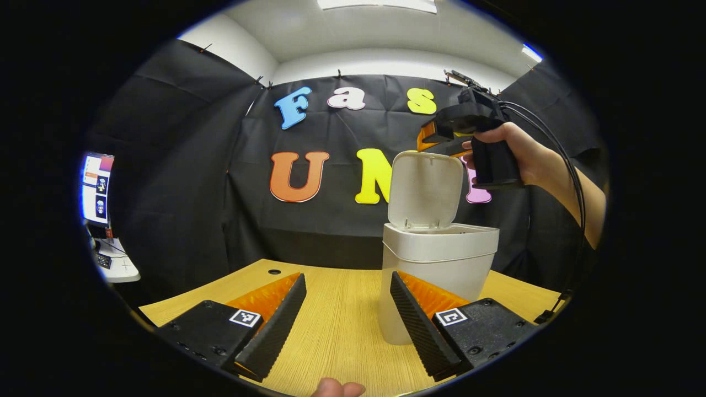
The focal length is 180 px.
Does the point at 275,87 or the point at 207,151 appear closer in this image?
the point at 207,151

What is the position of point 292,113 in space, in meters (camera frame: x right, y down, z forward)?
(-0.337, -0.576, 0.844)

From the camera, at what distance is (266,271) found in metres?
0.60

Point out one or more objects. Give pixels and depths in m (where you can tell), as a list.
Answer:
- white desktop bin [436,275]: 0.206 m
- wooden desk [342,325]: 0.321 m
- monitor [95,187]

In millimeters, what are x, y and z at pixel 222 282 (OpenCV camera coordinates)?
(-435, 306, 417)

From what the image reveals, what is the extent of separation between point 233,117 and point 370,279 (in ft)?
3.78

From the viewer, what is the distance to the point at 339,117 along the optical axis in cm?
84.4

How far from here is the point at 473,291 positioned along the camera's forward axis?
0.21 meters

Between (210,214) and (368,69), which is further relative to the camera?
(368,69)

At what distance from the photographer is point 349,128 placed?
0.83m

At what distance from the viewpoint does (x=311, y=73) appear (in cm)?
88.0

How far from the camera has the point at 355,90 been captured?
85.6 cm

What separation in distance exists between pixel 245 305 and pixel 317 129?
3.020 feet

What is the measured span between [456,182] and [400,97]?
0.82m

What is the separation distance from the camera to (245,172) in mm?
763

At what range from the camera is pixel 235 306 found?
0.07 meters

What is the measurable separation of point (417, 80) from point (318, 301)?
4.746 ft

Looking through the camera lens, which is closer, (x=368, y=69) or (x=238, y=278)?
(x=238, y=278)
